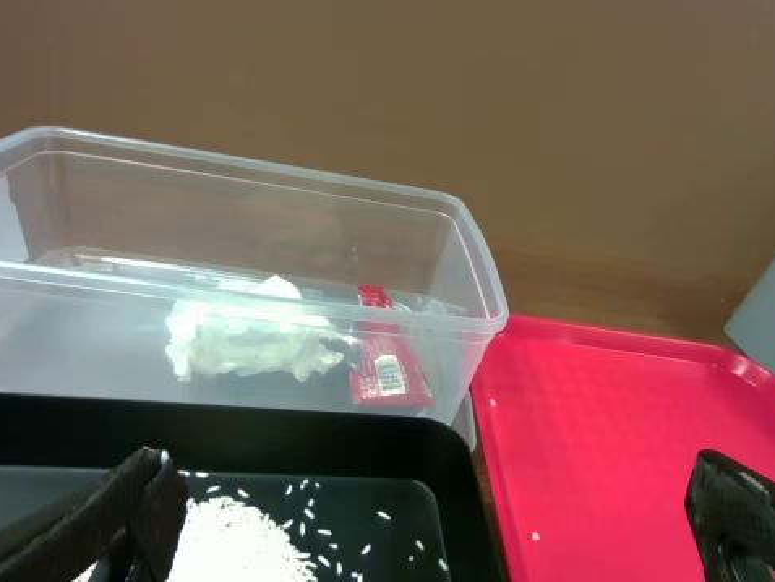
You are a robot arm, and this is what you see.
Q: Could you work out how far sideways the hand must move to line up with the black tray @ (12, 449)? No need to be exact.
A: left 21 centimetres
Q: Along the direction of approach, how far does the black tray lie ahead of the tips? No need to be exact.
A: 12 centimetres
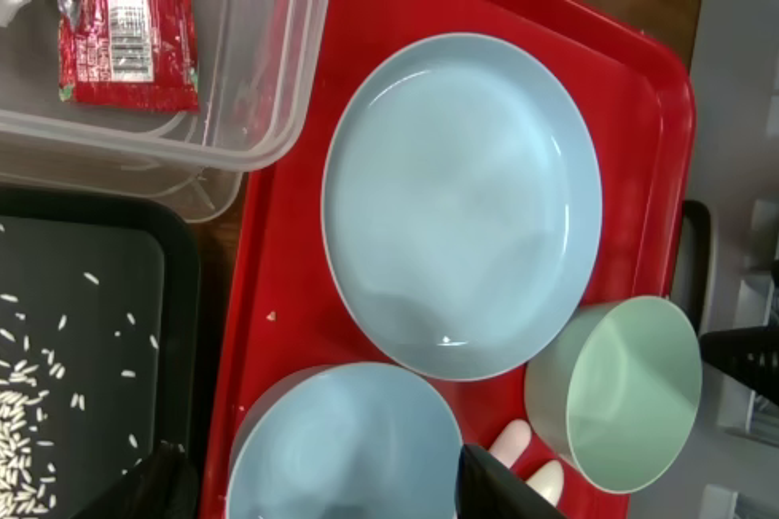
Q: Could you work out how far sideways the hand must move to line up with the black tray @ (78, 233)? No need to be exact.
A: left 11 centimetres
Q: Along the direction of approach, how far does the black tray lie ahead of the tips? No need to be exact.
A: 14 centimetres
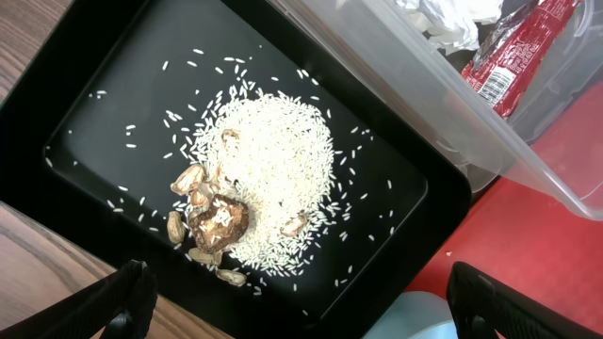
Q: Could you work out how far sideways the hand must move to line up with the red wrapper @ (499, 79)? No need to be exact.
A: right 14 centimetres
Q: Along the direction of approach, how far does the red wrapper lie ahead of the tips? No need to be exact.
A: 16 centimetres
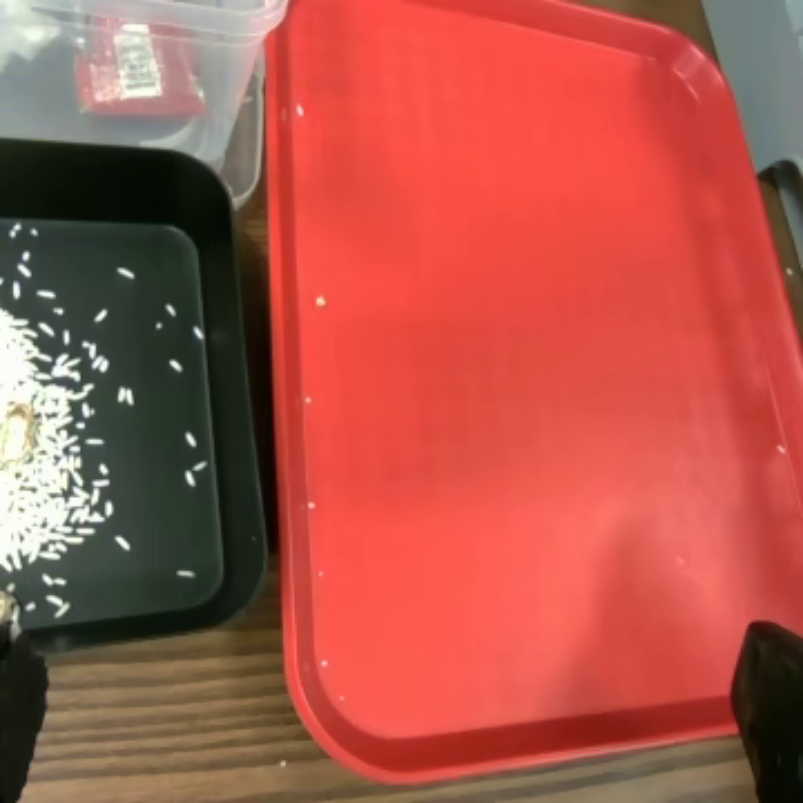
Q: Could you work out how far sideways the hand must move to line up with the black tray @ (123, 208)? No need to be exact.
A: left 11 centimetres
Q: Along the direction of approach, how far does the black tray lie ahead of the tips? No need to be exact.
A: 24 centimetres
